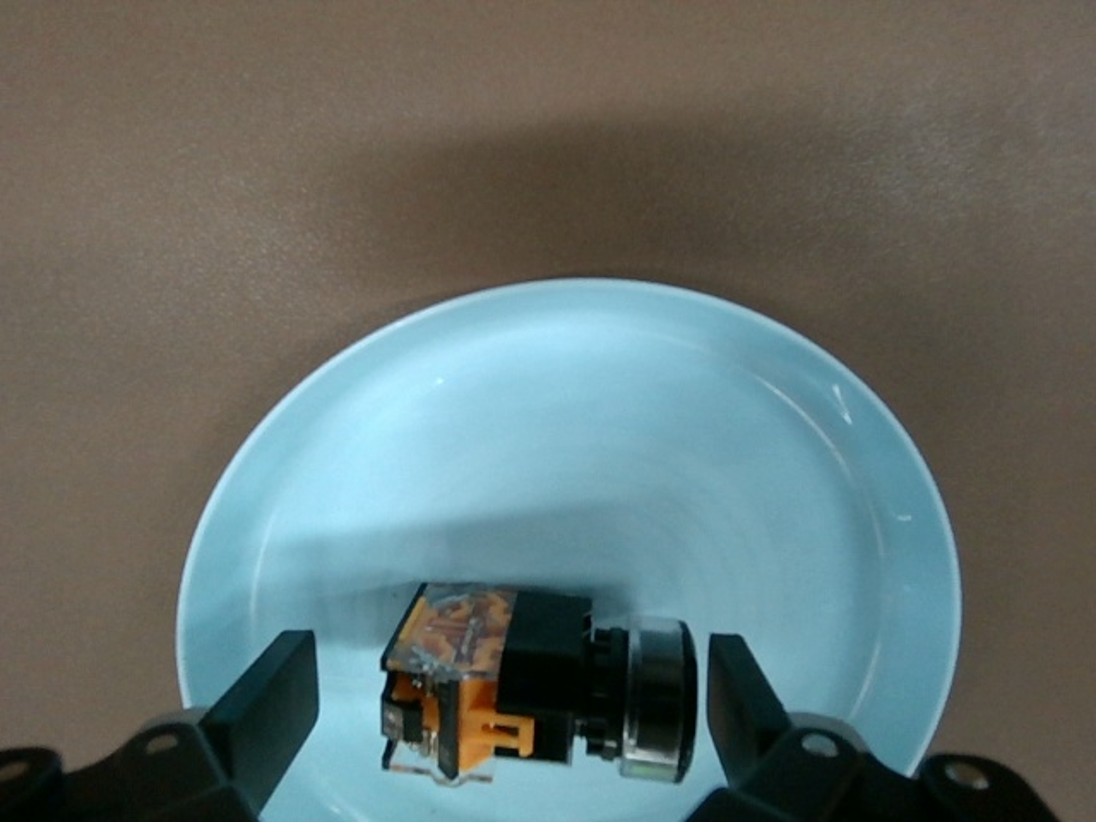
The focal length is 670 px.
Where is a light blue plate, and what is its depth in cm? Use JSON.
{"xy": [641, 446], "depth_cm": 15.9}
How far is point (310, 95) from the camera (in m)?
0.139
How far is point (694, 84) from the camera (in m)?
0.143
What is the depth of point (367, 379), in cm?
14.4
